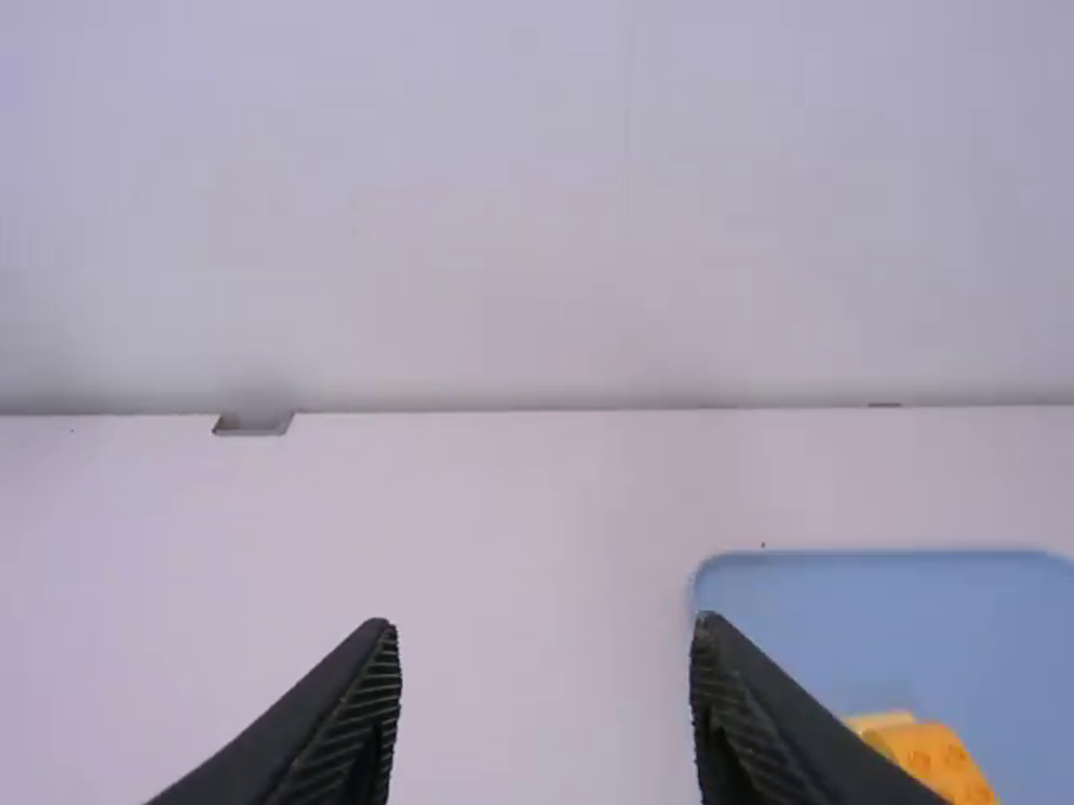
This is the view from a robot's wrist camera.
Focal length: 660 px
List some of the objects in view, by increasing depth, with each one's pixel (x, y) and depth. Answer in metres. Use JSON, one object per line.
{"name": "orange block", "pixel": [932, 753], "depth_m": 0.284}
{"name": "blue tray", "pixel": [980, 644], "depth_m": 0.399}

